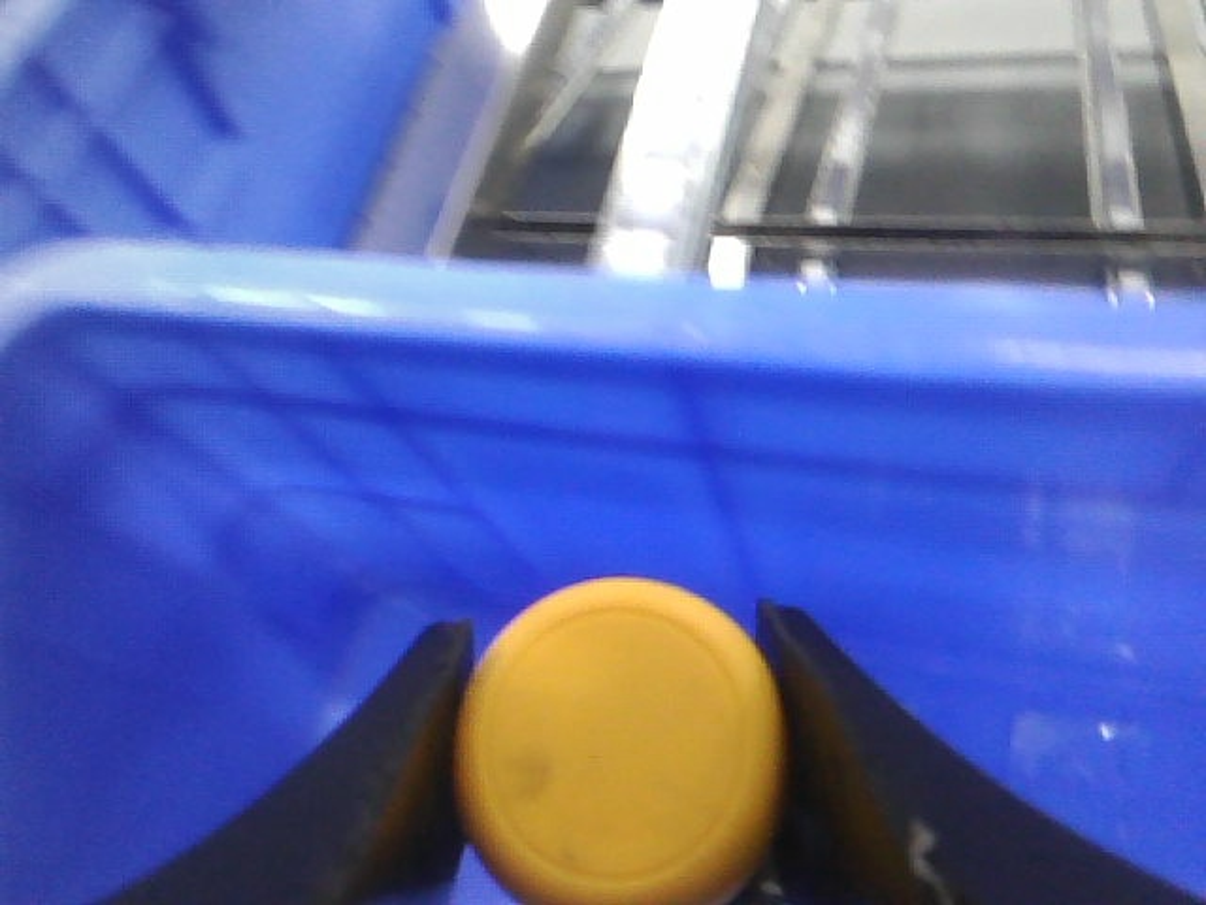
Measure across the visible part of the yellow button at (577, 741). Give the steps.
Real span ≈ 3.3 cm
Edge pixels: (458, 741), (782, 741)
Span in the image = 782 - 458 = 324 px
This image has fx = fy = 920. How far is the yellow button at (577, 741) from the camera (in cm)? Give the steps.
Depth = focal length · real span / span in the image = 920 · 3.3 / 324 = 9.4 cm
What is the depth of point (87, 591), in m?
0.193
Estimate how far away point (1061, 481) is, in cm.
13.3
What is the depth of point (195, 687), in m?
0.227
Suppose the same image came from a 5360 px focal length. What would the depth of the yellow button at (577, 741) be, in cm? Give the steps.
Depth = focal length · real span / span in the image = 5360 · 3.3 / 324 = 54.6 cm
